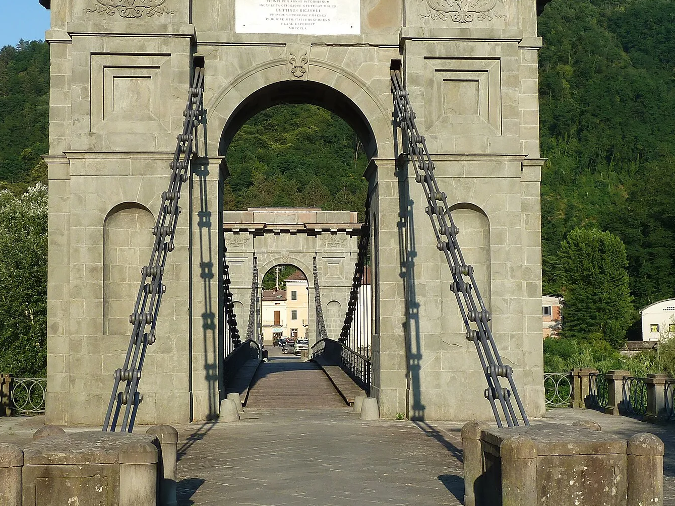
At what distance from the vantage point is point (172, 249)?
453 inches

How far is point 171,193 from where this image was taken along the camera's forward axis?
10.5 meters

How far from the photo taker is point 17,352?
28.7m

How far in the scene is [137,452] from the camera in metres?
5.28

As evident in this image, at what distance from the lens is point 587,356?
38549mm

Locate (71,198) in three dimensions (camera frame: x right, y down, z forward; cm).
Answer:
(-376, -77, 1273)

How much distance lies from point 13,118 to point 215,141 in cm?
5647

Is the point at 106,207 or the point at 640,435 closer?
the point at 640,435

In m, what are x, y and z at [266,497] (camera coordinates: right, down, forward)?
(-0.56, 1.93, 6.97)

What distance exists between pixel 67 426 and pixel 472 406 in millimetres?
5667

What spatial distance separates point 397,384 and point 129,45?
20.4 ft

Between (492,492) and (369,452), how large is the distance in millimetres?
3438

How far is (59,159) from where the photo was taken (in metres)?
13.1

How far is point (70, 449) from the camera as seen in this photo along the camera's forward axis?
533cm

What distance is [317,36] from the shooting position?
1348 cm

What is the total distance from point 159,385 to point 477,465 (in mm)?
7002

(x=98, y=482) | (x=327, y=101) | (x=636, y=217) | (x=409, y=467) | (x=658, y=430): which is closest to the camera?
(x=98, y=482)

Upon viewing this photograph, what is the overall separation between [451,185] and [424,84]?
1533mm

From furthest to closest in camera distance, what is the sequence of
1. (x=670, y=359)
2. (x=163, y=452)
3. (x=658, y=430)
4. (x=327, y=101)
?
(x=670, y=359)
(x=327, y=101)
(x=658, y=430)
(x=163, y=452)

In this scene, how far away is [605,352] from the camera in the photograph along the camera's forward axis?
162 feet

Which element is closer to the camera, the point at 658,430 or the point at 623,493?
the point at 623,493

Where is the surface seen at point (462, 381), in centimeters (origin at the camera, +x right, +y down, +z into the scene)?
(179, 184, 1258)

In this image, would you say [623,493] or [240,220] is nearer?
[623,493]
